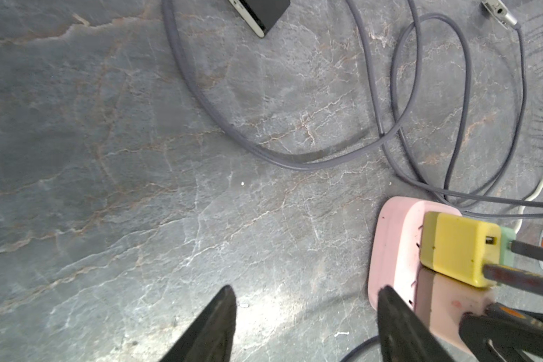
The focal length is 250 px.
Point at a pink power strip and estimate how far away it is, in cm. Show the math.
Pixel: (395, 264)
Endpoints: (374, 308), (426, 200)
Apparent size = sqrt((426 - 374)^2 + (308 - 200)^2) = 120 px
Actual size ≈ 9.5 cm
Depth = focal length * actual size / apparent size = 250 * 9.5 / 120 = 19.8 cm
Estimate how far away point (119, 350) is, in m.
0.123
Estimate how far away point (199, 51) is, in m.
0.141
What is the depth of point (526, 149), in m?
0.397
